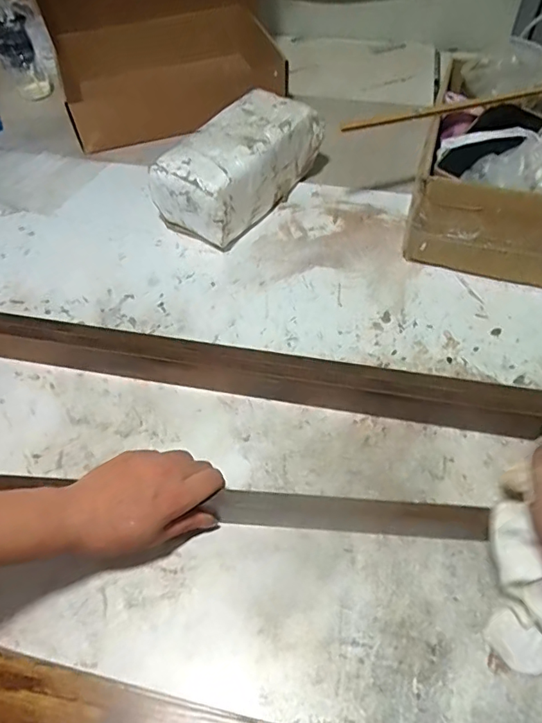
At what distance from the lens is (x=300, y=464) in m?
0.476

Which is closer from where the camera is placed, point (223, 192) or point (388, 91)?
point (223, 192)

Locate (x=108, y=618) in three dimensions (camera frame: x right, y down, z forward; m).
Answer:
(-0.132, 0.209, 0.396)

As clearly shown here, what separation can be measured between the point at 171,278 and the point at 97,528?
1.166ft

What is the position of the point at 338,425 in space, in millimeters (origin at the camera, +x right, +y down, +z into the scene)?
(70, 66, 501)

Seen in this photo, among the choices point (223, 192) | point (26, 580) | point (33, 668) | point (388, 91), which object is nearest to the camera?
point (33, 668)

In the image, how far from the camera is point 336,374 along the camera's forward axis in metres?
0.476

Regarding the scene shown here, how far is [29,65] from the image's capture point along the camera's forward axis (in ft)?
3.031

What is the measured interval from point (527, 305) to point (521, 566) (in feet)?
1.106

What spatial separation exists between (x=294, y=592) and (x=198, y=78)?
40.24 inches

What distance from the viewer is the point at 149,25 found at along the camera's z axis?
932mm

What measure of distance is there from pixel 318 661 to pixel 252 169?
1.728 ft

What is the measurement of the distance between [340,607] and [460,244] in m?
0.430

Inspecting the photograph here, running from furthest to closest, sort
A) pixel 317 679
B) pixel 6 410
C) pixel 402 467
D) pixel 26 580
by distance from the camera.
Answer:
pixel 6 410 > pixel 402 467 > pixel 26 580 > pixel 317 679

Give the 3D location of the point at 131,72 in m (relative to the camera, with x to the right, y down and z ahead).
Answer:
(-0.275, -0.569, 0.962)

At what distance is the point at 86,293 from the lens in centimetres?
62.0

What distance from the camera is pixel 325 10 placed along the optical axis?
1.027 m

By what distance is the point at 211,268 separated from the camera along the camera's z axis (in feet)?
2.109

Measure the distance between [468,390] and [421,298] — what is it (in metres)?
0.175

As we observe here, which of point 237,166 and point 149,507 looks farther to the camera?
point 237,166

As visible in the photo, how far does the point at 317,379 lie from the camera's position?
0.473 meters

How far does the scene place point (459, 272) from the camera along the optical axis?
62.9 cm

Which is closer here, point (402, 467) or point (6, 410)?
point (402, 467)
